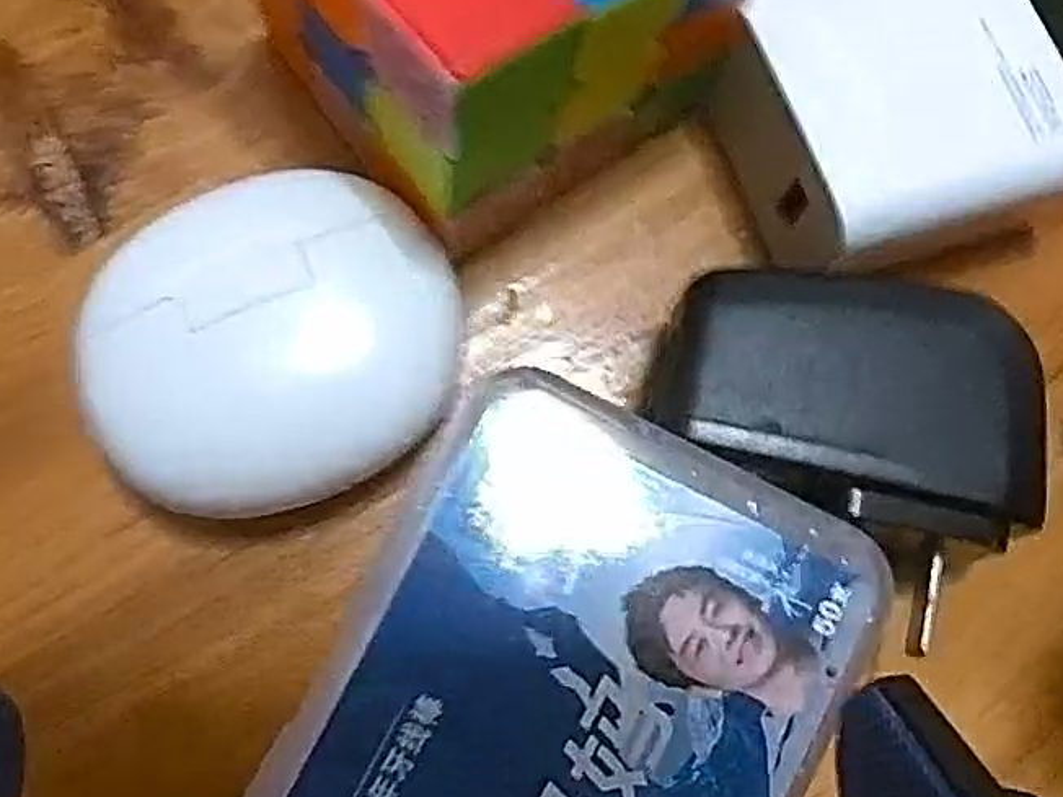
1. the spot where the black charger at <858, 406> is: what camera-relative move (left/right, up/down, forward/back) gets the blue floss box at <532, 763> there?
right: 0.045 m, then up: 0.038 m, then forward: 0.019 m
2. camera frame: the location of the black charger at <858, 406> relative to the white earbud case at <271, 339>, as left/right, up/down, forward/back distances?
right: 0.076 m, then down: 0.009 m, then back: 0.007 m
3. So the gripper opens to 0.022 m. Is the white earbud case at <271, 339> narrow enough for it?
nope
